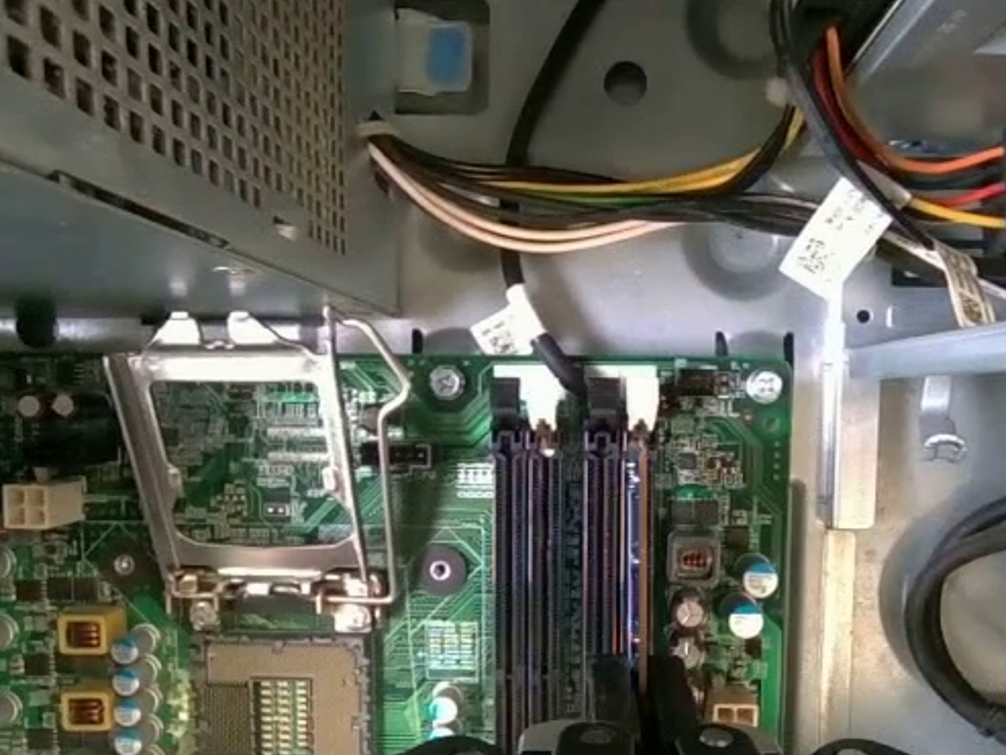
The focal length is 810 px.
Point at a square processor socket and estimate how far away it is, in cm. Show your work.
Location: (284, 705)
Endpoints: (203, 722), (366, 722)
Span in the image = 366 − 203 = 163 px
Physical span ≈ 3.9 cm
Distance = focal length × physical span / span in the image = 810 × 3.9 / 163 = 19.4 cm
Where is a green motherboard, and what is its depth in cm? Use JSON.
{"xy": [107, 725], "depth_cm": 18.7}
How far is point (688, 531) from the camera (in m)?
0.184
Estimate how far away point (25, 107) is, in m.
0.065
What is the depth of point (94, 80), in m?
0.075
